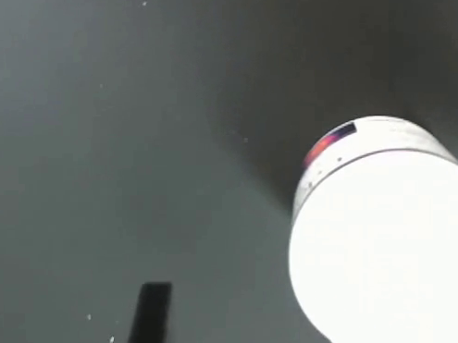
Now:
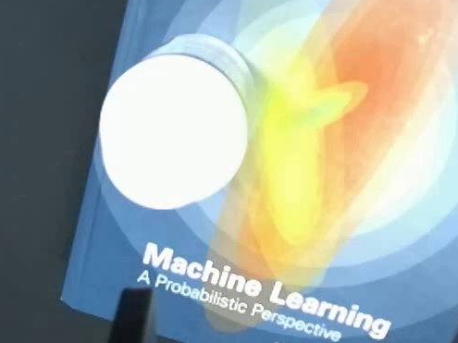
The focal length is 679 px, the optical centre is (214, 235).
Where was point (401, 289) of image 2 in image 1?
out of view
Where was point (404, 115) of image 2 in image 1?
out of view
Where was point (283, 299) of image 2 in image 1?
out of view
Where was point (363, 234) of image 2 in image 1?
out of view
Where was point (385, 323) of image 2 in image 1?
out of view
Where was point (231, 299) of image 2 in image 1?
out of view
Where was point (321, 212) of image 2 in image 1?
out of view
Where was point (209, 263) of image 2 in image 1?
out of view
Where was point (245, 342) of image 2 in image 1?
out of view
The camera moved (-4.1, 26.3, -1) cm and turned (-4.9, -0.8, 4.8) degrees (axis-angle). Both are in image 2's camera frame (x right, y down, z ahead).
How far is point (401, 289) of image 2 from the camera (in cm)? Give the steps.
In image 1: out of view, so can't triangulate
Estimated depth ≈ 35.8 cm
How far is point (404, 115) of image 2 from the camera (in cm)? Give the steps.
In image 1: out of view, so can't triangulate
Estimated depth ≈ 32.2 cm
